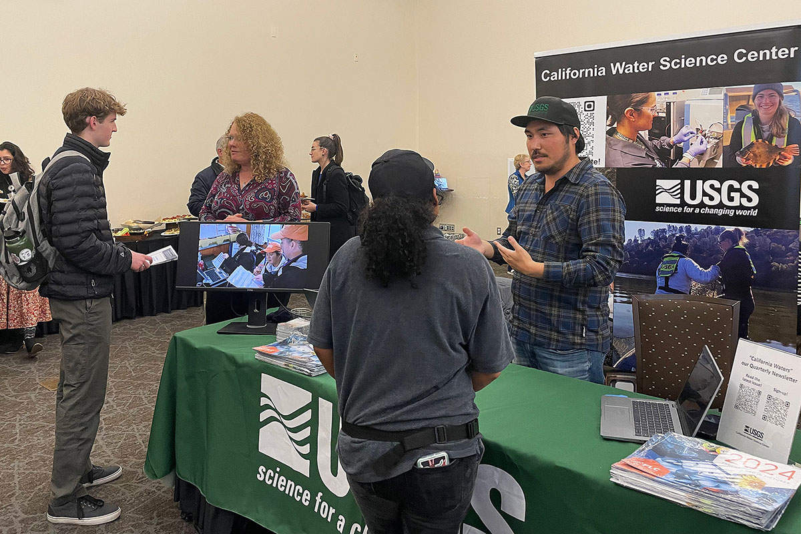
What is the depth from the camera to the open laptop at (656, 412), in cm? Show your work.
Edges: (601, 436), (723, 376)
Real span across the view: about 31.8 cm
Span in the image = sqrt((723 - 601)^2 + (436 - 376)^2) = 136 px
Focal length: about 670 px
Distance = focal length * real span / span in the image = 670 * 31.8 / 136 = 156.7 cm
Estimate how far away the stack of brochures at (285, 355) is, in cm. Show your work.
Edges: (253, 349), (326, 372)
Real span across the view: about 24.2 cm
Span in the image = sqrt((326 - 253)^2 + (372 - 349)^2) = 77 px
Distance = focal length * real span / span in the image = 670 * 24.2 / 77 = 210.6 cm
